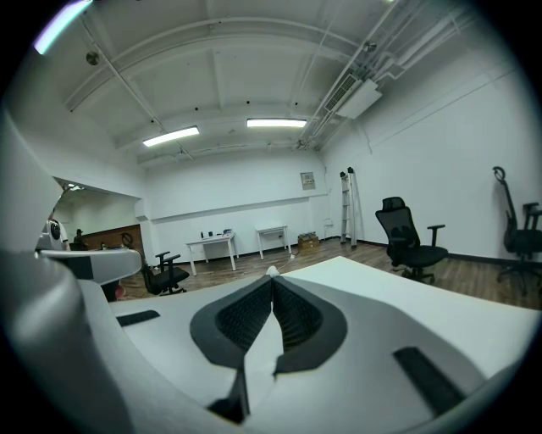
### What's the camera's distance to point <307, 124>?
Point <307, 124> sits about 8 feet away.

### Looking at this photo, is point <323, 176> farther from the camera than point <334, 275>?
yes

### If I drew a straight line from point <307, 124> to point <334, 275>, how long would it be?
About 10 feet.

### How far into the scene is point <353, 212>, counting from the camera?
The camera is 9 feet from point <353, 212>.

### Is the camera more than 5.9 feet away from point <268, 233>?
yes

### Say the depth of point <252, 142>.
Close to 10 feet.

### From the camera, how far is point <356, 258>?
About 7 feet.

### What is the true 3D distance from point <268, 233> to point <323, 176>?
Looks like 8 feet.

